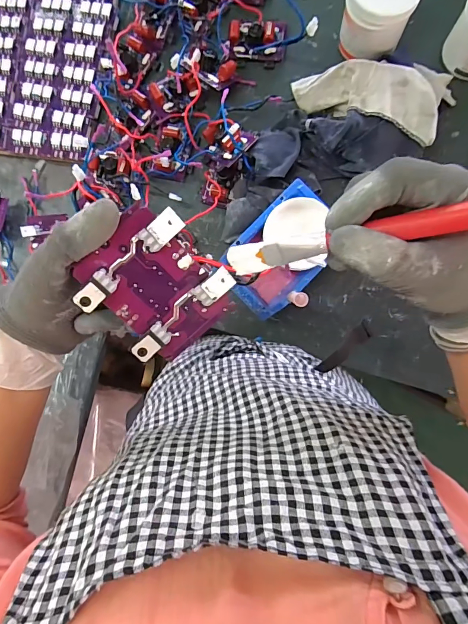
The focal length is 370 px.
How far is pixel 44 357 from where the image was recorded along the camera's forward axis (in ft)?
0.91

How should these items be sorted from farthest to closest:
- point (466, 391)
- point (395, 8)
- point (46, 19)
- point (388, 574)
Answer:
point (46, 19) > point (395, 8) > point (466, 391) > point (388, 574)

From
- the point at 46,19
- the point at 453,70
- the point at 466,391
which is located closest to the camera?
the point at 466,391

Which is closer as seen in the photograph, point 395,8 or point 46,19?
point 395,8

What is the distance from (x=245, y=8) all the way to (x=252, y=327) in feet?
1.69

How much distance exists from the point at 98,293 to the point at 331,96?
19.75 inches

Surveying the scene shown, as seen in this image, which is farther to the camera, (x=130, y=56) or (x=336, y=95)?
(x=130, y=56)

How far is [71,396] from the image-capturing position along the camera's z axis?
635 millimetres

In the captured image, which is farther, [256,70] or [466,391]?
[256,70]

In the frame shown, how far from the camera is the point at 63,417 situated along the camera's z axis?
633mm

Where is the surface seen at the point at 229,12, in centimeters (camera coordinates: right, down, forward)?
(-0.8, -51.1, 61.6)

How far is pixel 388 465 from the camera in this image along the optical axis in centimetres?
22.6

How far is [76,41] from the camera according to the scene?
0.63m

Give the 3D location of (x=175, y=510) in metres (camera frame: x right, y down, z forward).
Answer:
(-0.032, 0.110, 0.208)

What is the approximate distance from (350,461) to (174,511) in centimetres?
10.5

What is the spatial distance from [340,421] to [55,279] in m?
0.21

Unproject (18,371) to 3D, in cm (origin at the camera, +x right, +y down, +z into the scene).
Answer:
(-15.8, 4.4, 27.0)

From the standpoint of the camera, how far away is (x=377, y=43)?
53.6 centimetres

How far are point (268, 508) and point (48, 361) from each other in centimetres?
19.0

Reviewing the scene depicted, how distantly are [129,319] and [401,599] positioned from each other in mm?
207

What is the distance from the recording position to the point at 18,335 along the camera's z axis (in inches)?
10.00

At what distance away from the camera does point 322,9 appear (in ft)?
1.96

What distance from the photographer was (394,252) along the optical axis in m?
0.20
